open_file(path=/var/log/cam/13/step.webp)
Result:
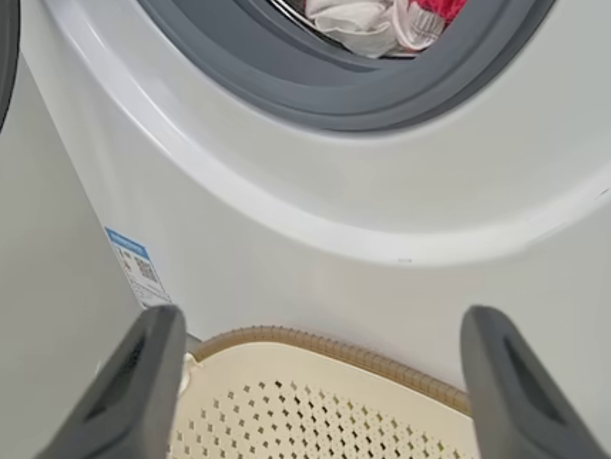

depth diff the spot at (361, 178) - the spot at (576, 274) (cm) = 9.5
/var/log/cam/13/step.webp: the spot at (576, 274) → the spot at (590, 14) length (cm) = 11.9
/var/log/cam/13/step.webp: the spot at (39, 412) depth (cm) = 70.9
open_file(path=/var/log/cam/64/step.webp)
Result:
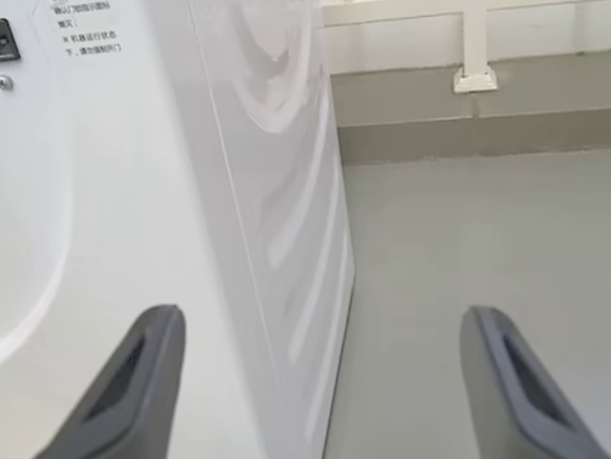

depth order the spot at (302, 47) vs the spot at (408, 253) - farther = spot at (408, 253)
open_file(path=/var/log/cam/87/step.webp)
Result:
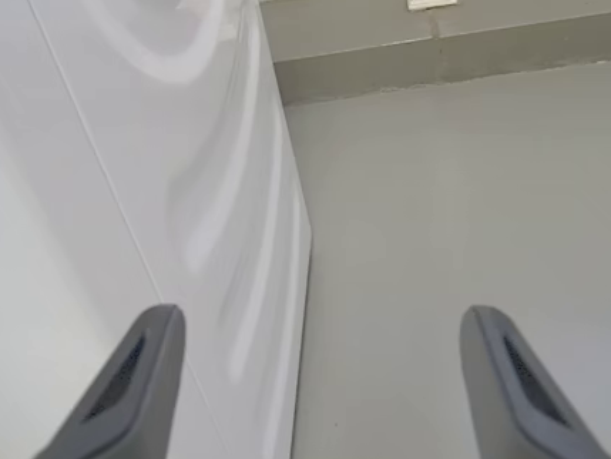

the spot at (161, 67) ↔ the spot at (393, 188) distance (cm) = 55.1
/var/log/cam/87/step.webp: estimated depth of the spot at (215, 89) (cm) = 47.2
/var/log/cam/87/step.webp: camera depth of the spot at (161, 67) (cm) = 37.5
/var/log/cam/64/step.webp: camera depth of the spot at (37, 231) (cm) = 43.5
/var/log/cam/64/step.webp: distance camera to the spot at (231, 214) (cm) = 43.5
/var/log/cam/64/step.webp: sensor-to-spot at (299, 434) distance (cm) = 58.9
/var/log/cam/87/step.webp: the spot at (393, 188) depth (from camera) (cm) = 89.2
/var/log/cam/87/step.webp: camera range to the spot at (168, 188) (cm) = 36.4
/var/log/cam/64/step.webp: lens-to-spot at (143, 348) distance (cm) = 9.6
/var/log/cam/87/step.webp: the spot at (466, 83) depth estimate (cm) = 106.8
